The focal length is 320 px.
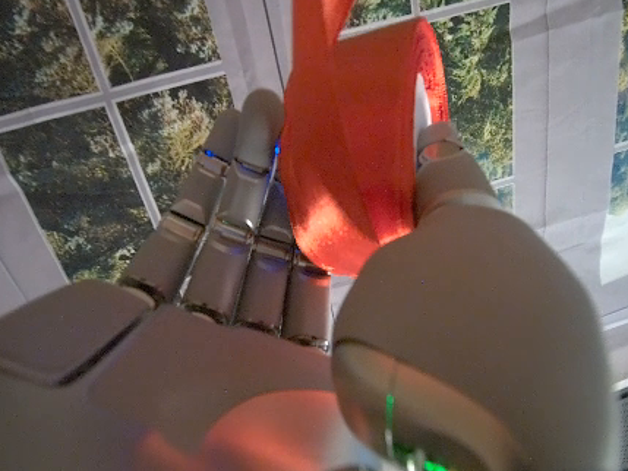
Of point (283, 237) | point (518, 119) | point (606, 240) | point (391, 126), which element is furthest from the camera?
point (606, 240)

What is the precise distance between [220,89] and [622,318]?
721 mm

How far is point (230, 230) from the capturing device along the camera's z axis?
10.7 centimetres

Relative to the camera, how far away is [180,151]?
1.150ft

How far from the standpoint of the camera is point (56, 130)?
1.049 feet

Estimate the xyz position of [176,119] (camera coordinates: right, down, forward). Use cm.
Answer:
(-14.5, -11.2, 34.1)

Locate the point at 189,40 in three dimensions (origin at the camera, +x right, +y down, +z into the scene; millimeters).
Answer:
(-123, -177, 325)

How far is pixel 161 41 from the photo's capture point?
0.32 metres

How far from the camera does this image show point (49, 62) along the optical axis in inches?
12.08

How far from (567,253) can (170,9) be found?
59.6 cm

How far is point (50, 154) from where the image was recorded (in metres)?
0.32

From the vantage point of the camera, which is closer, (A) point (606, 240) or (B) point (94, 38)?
(B) point (94, 38)

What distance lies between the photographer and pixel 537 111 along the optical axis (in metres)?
0.43

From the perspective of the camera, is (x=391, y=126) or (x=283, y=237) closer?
(x=391, y=126)

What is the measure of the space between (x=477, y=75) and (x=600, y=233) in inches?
12.27

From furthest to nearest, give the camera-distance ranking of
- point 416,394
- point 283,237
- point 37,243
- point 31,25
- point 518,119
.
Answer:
point 518,119
point 37,243
point 31,25
point 283,237
point 416,394

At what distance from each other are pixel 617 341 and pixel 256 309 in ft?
2.47

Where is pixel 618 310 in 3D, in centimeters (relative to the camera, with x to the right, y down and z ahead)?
(51.4, 11.9, 56.3)

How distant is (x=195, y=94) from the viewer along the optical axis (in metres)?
0.34

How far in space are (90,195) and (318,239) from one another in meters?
0.34

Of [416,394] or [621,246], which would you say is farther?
[621,246]

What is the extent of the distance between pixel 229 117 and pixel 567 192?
522 millimetres

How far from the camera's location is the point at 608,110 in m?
0.45
